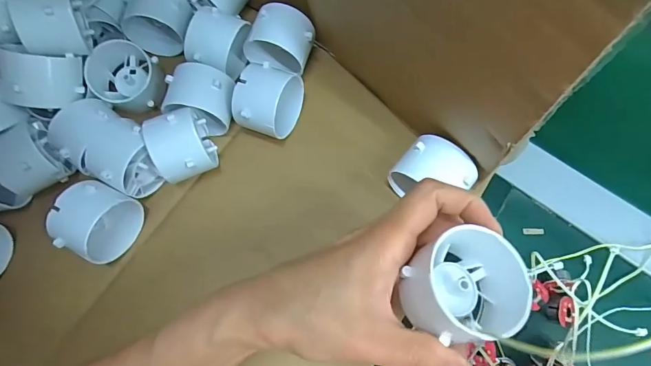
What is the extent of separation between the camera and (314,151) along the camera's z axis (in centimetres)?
30.2

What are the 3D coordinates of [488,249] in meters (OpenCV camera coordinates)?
(0.080, 0.033, 0.191)

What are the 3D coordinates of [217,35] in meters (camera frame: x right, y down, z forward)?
(-0.080, -0.109, 0.285)

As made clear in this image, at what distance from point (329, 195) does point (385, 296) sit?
12.6cm

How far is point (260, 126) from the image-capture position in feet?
0.919

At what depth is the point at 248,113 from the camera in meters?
0.275

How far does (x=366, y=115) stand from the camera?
1.012ft

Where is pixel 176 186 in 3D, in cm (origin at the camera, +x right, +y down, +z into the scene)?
(-11.6, 0.3, 30.2)

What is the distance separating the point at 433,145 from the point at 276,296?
14.0cm

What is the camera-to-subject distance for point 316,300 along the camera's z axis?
0.173 metres

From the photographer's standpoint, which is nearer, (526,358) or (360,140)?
(526,358)

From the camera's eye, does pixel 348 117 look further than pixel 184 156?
Yes

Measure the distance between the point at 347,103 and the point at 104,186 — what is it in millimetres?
188

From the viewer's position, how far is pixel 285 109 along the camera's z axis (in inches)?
11.17

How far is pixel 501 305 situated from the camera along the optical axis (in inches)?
7.42

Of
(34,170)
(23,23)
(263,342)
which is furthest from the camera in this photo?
(34,170)

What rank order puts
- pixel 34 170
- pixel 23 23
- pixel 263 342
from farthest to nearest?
1. pixel 34 170
2. pixel 23 23
3. pixel 263 342

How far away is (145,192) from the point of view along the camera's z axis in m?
0.292

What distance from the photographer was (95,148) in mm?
264

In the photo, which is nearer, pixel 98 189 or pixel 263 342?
pixel 263 342

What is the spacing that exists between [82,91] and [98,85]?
2.5 cm

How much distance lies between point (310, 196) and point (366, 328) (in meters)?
0.135

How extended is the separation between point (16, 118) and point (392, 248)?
0.924 feet
